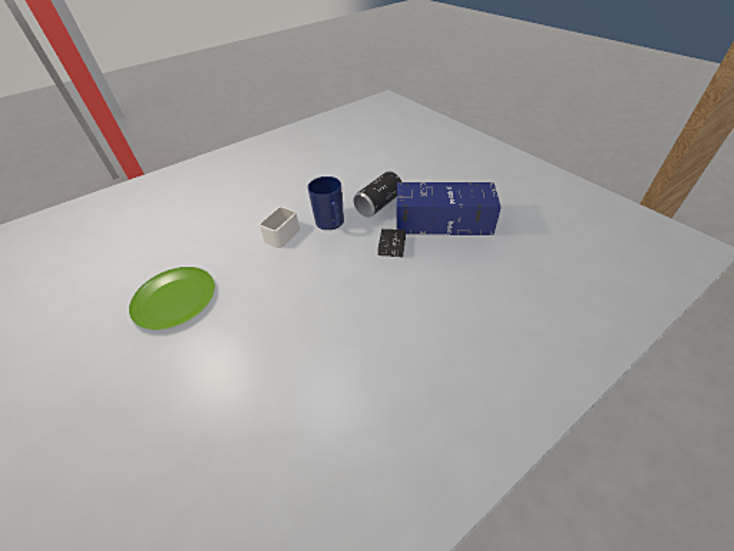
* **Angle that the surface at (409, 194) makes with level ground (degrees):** 0°
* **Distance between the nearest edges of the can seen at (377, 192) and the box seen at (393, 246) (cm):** 5.6 centimeters
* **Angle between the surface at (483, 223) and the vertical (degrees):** 0°
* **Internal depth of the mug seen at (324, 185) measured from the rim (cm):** 9.3 centimeters
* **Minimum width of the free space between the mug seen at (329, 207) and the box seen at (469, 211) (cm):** 12.4 centimeters
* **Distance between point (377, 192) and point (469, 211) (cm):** 21.6 centimeters
